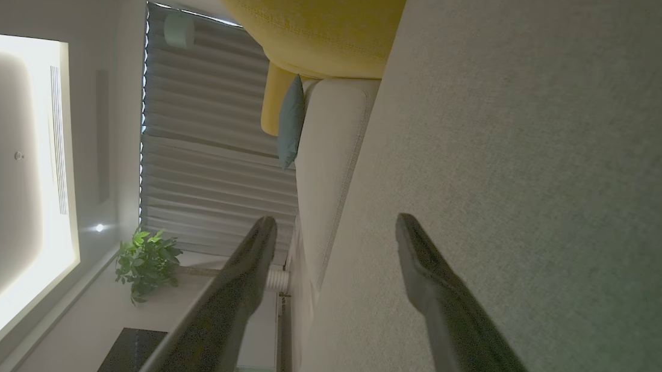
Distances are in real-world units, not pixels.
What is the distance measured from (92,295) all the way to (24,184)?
138.8 cm

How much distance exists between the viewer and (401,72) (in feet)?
1.097

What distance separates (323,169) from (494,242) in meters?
0.638

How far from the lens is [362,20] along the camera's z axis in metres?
0.512

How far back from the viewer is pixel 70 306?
2841 mm

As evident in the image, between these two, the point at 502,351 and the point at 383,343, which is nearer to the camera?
the point at 502,351

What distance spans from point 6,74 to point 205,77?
1769 mm

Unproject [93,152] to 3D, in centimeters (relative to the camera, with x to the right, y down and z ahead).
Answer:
(-251.8, -35.6, 311.8)

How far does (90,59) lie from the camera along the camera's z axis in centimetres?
282.2

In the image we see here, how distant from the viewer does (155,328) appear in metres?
2.839

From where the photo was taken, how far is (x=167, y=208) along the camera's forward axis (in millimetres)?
3953

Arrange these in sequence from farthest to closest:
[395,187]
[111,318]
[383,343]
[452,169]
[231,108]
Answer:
[231,108] > [111,318] > [395,187] > [383,343] > [452,169]

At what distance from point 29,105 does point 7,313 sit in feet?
5.715

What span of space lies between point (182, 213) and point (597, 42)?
14.616 feet

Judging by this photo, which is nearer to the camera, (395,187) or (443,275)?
(443,275)

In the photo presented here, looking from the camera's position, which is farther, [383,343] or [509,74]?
[383,343]

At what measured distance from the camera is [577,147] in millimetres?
128

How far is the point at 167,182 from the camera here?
3.842m

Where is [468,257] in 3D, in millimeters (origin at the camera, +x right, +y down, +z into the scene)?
(83, 43, 174)

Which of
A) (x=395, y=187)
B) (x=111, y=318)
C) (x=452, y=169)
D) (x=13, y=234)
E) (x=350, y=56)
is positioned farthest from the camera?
(x=111, y=318)

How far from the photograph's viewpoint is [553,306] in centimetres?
12.4

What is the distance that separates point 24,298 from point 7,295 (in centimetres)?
20.5

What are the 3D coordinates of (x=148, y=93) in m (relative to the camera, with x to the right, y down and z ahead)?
(-2.117, -1.073, 3.466)
